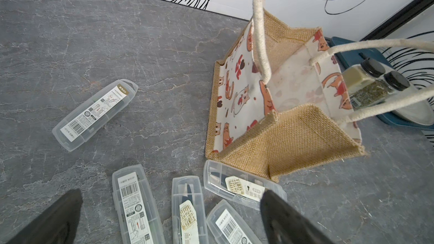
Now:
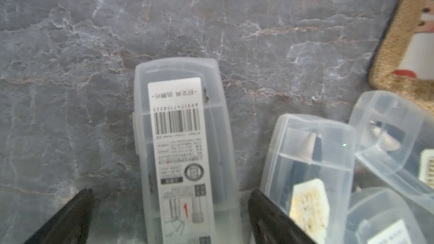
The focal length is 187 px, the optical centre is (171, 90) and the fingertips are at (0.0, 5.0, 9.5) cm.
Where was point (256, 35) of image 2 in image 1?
[157, 150]
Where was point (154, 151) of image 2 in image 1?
[122, 204]
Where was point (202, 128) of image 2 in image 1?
[138, 189]
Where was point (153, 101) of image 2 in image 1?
[120, 184]
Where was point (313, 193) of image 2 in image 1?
[187, 206]
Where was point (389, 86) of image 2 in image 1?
[211, 157]
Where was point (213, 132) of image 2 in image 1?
[143, 190]
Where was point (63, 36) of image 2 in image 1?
[81, 170]
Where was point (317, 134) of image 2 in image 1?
[187, 183]
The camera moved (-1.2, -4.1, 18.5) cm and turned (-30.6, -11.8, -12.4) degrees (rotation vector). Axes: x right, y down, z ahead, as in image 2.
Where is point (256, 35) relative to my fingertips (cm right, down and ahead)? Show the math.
Match in image 1: (157, 150)
Lens distortion: small
With the camera's turn undone = (157, 150) rotated by (30.6, 11.8, 12.4) degrees = (195, 48)
Disparity in x = 195 - 256 = -61 px
Pixels from centre = 195 - 171 = 24 px
Depth = (focal length × move right - pixels from centre × move ahead) / disparity = (187 × (-1.2) - 24 × 18.5) / (-61) = (-224.4 - 444) / (-61) = -668.4 / (-61) = 11.0 cm
Right of the camera ≈ 5.1 cm
Down from the camera ≈ -3.0 cm
Offset = (right, down, depth) - fingertips = (5.1, -3.0, 11.0) - (0.0, 5.0, 9.5) = (5.1, -8.0, 1.5) cm
Is that point where the fingertips would close? no
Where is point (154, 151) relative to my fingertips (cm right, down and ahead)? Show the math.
Match in image 1: (122, 204)
Lens distortion: small, but non-square pixels can throw off triangulation
Depth by eye ≈ 8.4 cm
Right of the camera ≈ -0.8 cm
Down from the camera ≈ 2.6 cm
Offset = (right, down, depth) - fingertips = (-0.8, 2.6, 8.4) - (0.0, 5.0, 9.5) = (-0.8, -2.4, -1.1) cm
Is that point where the fingertips would close? no
